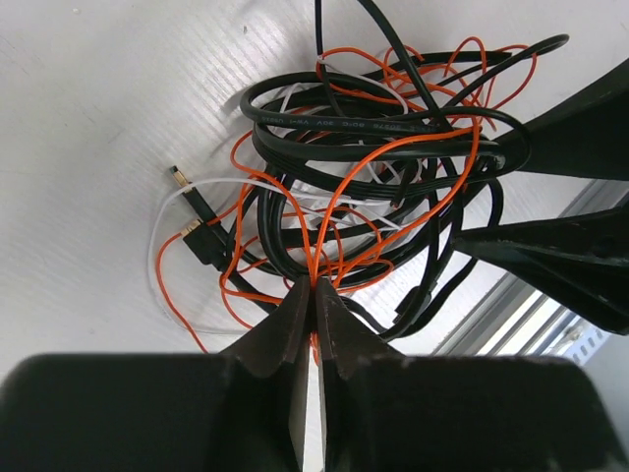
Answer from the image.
Say which is nearer to the lens: the spot at pixel (600,341) or the spot at pixel (79,118).
(a) the spot at pixel (79,118)
(b) the spot at pixel (600,341)
Answer:
a
Quick one: depth of the spot at pixel (331,307)?
(a) 21.3 cm
(b) 11.0 cm
(c) 5.6 cm
Answer:
b
Quick one: depth of the spot at pixel (65,202)?
(a) 37.5 cm
(b) 19.3 cm
Answer:
b
I wonder if the spot at pixel (614,282) is further away from the camera than the spot at pixel (200,204).
(a) Yes
(b) No
Answer:
b
